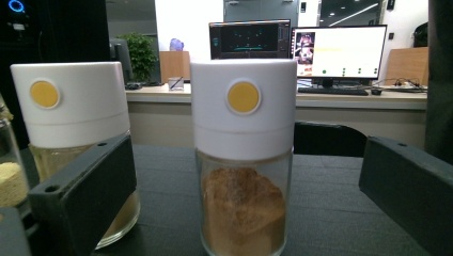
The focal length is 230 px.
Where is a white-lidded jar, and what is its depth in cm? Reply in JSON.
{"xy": [243, 88], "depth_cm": 10.4}
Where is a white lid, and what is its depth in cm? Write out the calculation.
Position in the image: (71, 93)
Endpoints: (66, 63), (76, 145)
Size in the image = √((76 − 66)² + (145 − 63)²) = 83 px
Actual size ≈ 4.7 cm
Depth = focal length × actual size / size in the image = 230 × 4.7 / 83 = 13.0 cm
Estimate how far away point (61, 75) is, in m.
0.12
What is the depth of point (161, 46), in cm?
468.2
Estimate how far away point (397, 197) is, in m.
0.08
